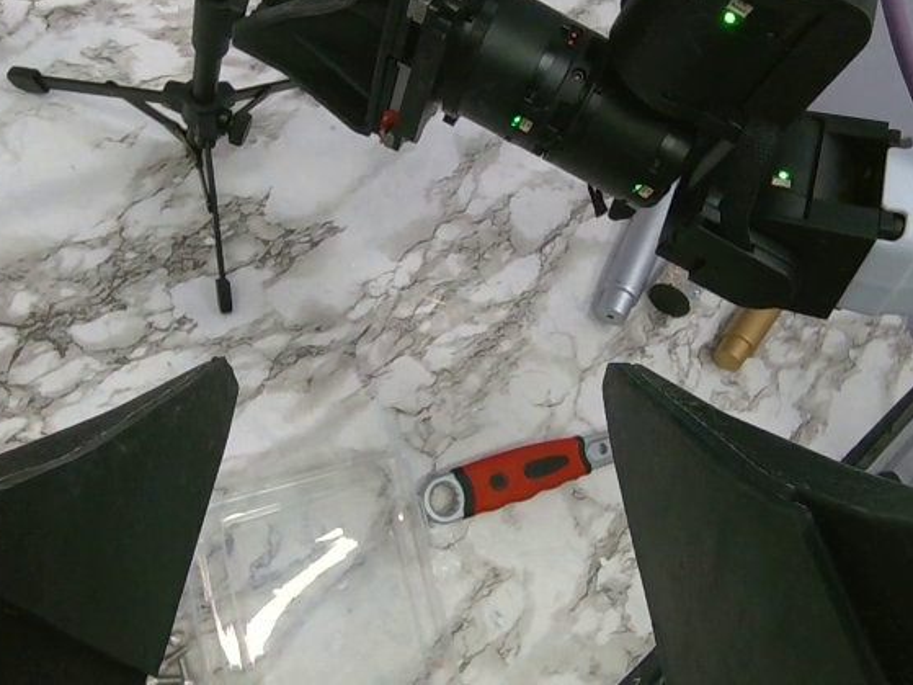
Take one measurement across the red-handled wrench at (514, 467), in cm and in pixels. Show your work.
True size ≈ 3.5 cm
Opposite edges: (509, 450), (525, 500)
Size in pixels = √((525 - 509)² + (500 - 450)²) = 52 px
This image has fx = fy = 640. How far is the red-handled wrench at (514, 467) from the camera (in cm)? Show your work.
Distance from the camera = focal length × true size / size in pixels = 640 × 3.5 / 52 = 43.1 cm
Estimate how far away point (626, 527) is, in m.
0.485
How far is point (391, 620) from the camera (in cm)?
39.7
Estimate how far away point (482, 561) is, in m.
0.432
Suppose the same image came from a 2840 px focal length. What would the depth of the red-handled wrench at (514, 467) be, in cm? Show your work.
Distance from the camera = focal length × true size / size in pixels = 2840 × 3.5 / 52 = 191.2 cm
